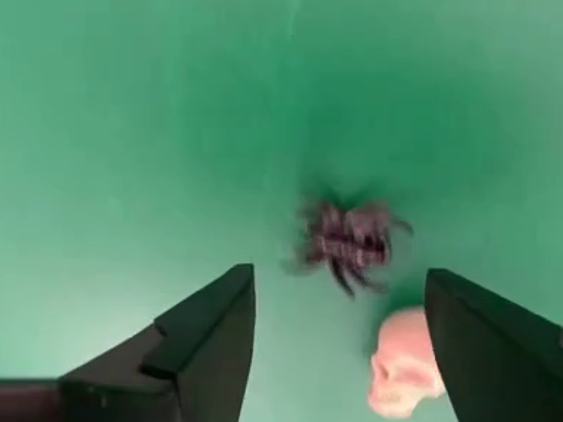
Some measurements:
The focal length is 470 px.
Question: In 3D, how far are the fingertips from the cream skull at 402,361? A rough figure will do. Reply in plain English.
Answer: Right now, the cream skull at 402,361 is 0.03 m from the gripper tips.

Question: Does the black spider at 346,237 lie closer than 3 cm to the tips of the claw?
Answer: Yes.

